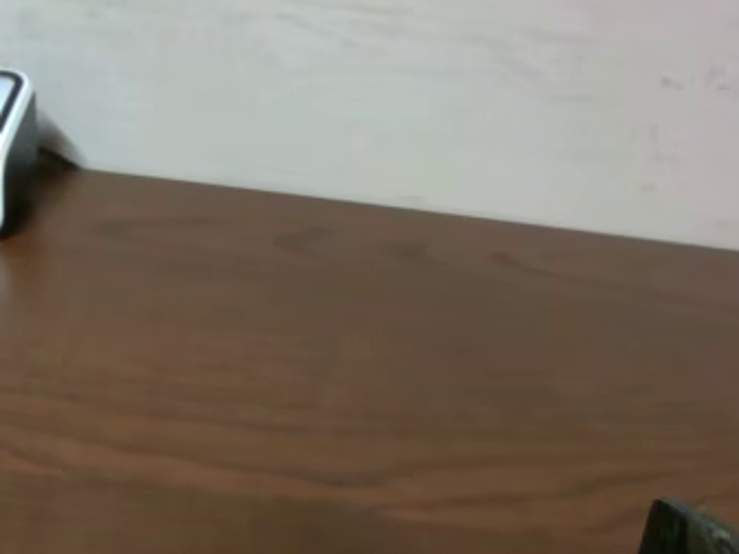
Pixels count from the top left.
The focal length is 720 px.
How much distance separates the camera from the spot at (282, 546) (centimeters)?
29.2 cm.
What depth does the camera see the spot at (698, 34) at (centimeters)?
57.3 cm.
Checking: how far is the spot at (269, 522) from my camera right now (centimeters)?
30.1 cm.
Estimate how far from the lens the spot at (476, 355) is. Answer in centimeters.
44.8 cm.
